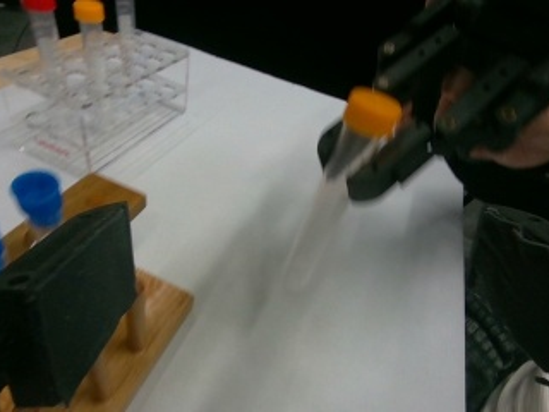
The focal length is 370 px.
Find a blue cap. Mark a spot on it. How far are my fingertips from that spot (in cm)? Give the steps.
Where the fingertips would meet: at (297, 231), depth ~ 11.4 cm
Blue cap: at (35, 186), depth ~ 13.9 cm
Forward = object depth - fingertip depth = 13.9 - 11.4 = 2.5 cm
Right of the fingertips ~ -9.6 cm
Down from the fingertips ~ -1.5 cm
Distance = sqrt(forward**2 + right**2 + down**2) = sqrt(2.5**2 + (-9.6)**2 + (-1.5)**2) = 10.0 cm
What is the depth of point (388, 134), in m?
0.149
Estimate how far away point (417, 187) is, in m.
0.404
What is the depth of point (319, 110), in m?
0.496
